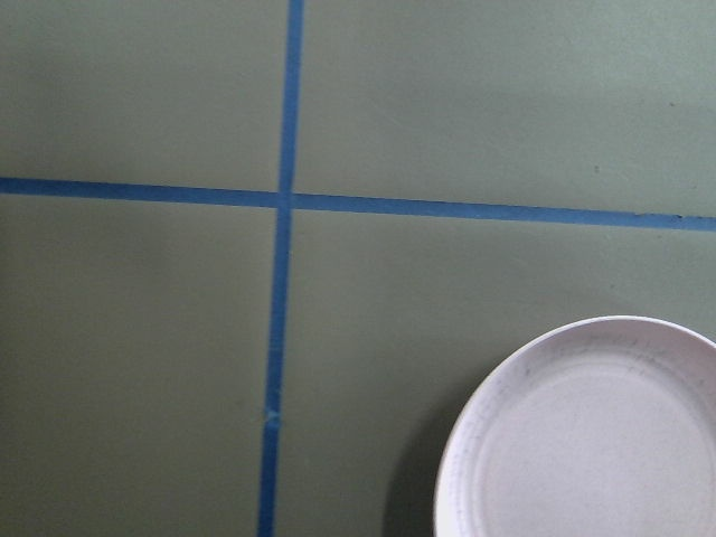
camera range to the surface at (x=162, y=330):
13 inches
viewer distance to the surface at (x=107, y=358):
12 inches
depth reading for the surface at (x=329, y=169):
13 inches
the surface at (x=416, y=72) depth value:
13 inches
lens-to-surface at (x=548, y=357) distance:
13 inches
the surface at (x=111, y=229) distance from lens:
13 inches
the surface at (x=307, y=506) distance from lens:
13 inches
